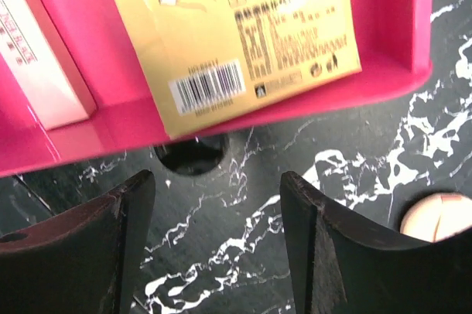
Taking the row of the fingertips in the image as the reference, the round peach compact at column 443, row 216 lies below it.
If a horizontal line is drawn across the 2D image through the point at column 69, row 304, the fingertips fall above it.
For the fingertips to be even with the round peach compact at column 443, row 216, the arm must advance 2.4cm.
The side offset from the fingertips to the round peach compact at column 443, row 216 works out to 15.7cm to the right.
